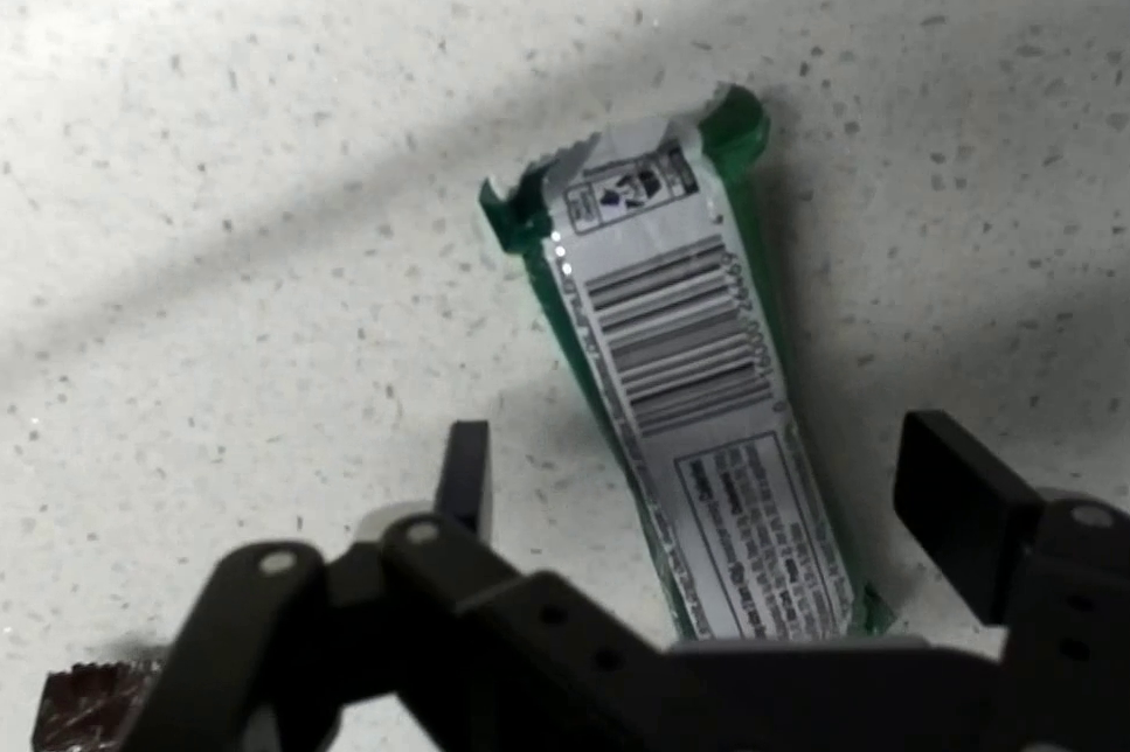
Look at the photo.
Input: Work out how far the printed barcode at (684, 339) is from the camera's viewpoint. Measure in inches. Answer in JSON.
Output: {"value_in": 5.9}
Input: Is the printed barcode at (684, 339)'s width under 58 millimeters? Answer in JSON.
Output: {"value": true}
